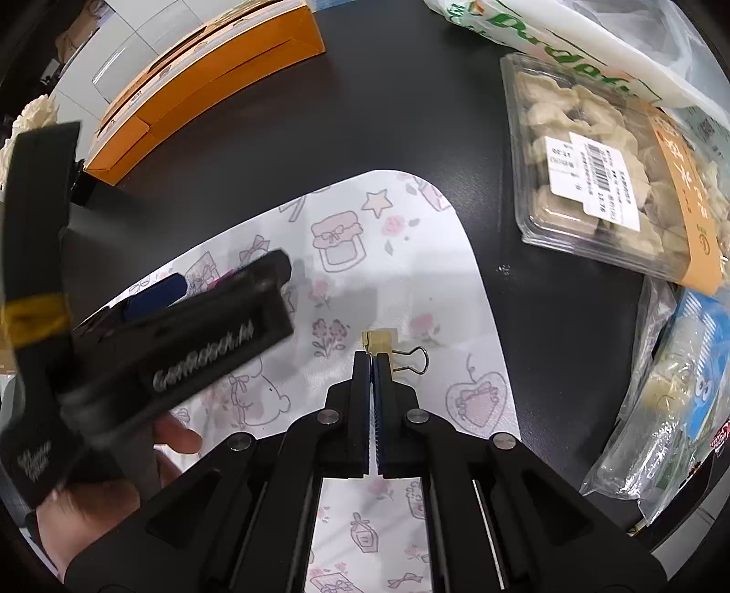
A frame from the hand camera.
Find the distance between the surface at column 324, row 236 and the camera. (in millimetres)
172 millimetres
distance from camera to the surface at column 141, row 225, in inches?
9 inches
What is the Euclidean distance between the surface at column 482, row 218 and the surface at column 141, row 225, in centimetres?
31 centimetres
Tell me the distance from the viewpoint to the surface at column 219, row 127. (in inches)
9 inches
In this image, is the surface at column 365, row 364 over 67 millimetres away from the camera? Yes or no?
yes
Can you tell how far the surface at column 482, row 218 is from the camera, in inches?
6 inches
